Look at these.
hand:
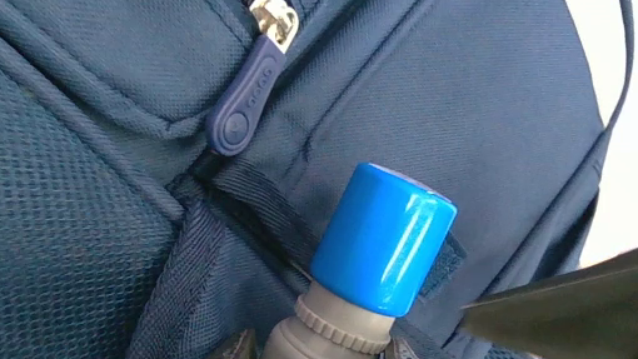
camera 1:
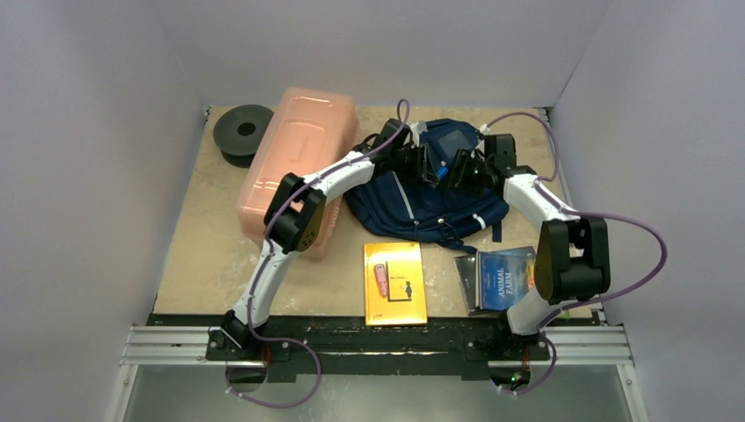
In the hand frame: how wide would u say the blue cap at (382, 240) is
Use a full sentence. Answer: For the blue cap at (382, 240), the width is 27 millimetres.
